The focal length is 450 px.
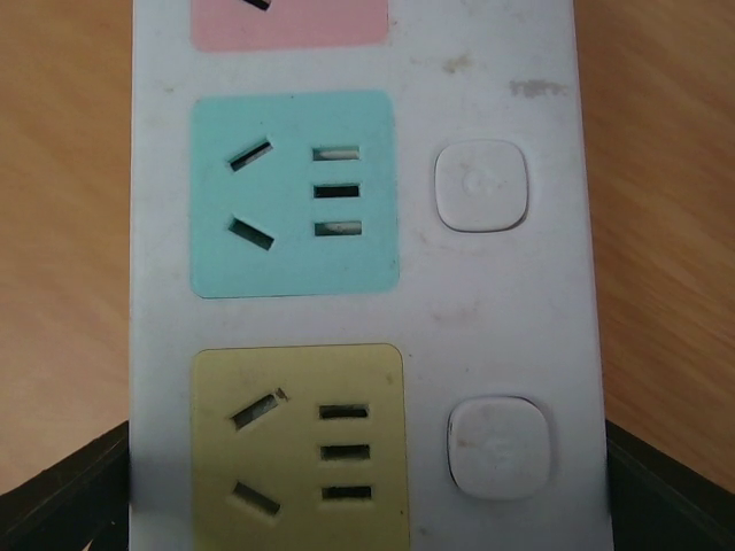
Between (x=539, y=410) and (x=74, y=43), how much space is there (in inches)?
5.37

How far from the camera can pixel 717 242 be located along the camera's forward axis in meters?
0.101

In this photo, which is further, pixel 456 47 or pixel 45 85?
pixel 45 85

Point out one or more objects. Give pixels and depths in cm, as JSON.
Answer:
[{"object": "socket", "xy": [481, 299], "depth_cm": 7.1}]

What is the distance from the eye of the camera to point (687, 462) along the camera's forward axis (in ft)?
0.321

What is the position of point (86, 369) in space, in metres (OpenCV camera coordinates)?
(-0.066, 0.023, 0.107)

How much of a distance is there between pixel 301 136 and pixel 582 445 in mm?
66

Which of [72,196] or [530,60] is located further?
[72,196]

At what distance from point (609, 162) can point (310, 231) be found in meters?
0.075

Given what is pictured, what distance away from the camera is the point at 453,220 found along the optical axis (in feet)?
0.235

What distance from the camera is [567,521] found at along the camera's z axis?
6.8 centimetres

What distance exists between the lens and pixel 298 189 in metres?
0.072

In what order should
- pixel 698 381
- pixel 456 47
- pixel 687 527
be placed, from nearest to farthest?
pixel 687 527 < pixel 456 47 < pixel 698 381

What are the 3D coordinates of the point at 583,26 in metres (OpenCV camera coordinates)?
(0.053, -0.059, 0.107)

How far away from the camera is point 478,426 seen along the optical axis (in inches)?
2.70

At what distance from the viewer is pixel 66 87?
0.113 metres

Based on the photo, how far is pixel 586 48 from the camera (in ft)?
0.349

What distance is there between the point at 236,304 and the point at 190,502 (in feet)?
0.103
